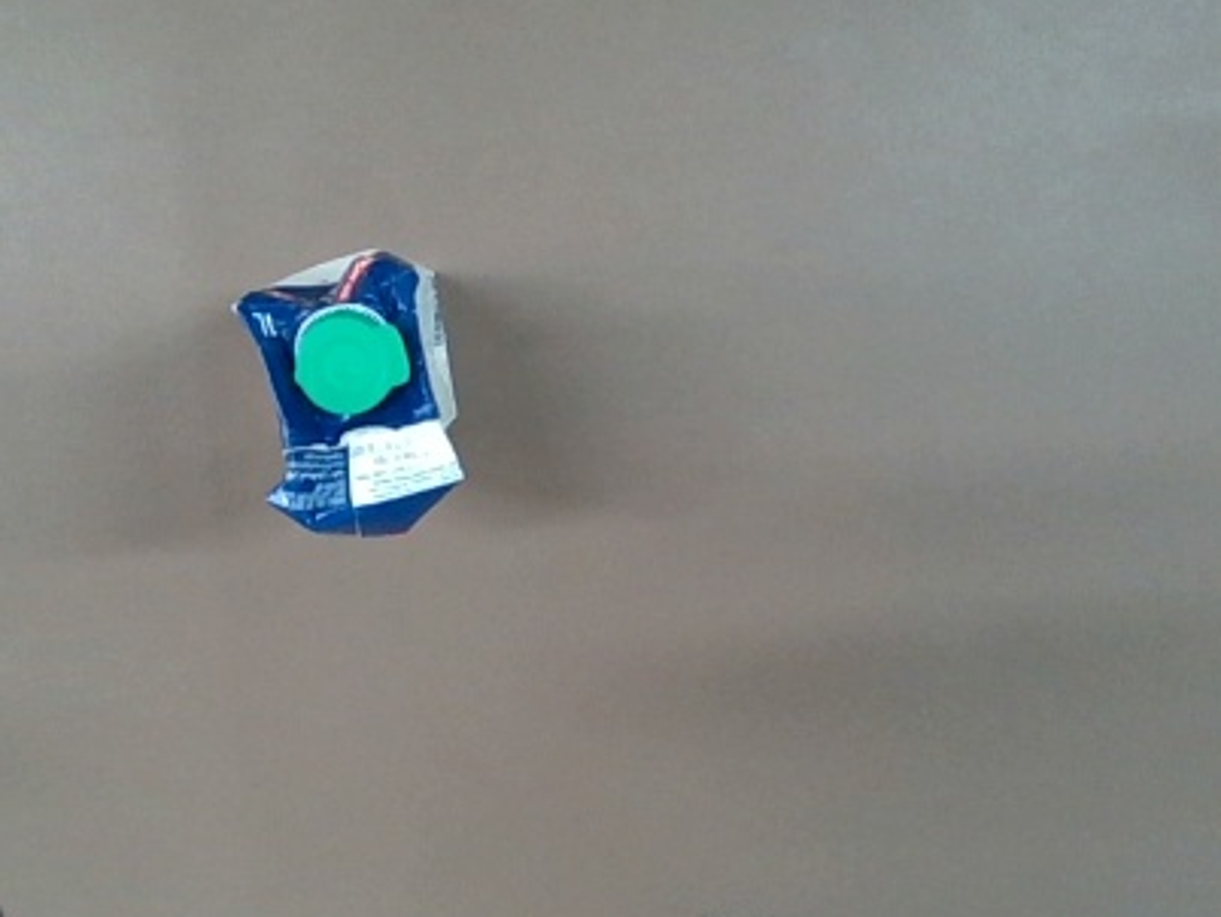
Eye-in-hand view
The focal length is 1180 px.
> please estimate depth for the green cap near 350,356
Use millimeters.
359 millimeters.
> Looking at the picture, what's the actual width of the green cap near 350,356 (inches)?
1.4 inches.
